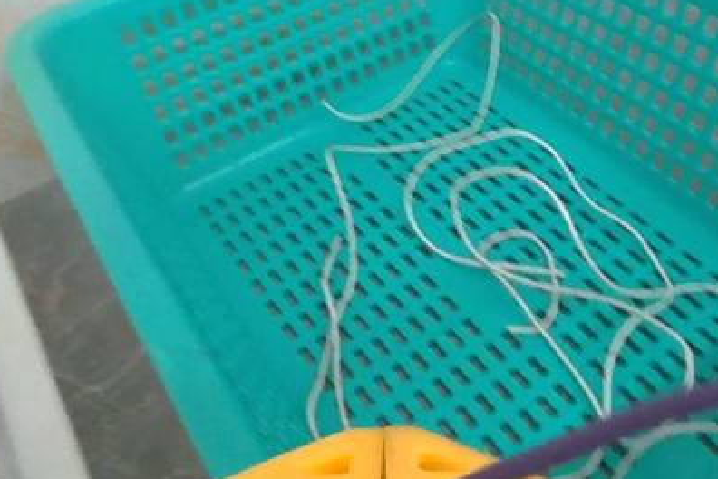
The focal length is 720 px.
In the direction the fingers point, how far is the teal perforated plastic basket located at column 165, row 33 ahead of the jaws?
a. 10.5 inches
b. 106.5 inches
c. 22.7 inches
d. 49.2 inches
a. 10.5 inches
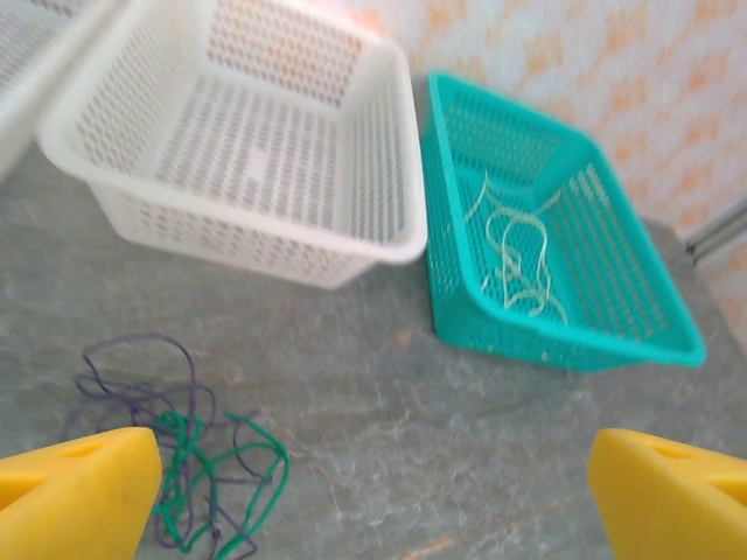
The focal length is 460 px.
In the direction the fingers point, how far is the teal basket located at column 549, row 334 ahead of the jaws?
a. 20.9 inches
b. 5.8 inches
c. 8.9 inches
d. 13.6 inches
c. 8.9 inches
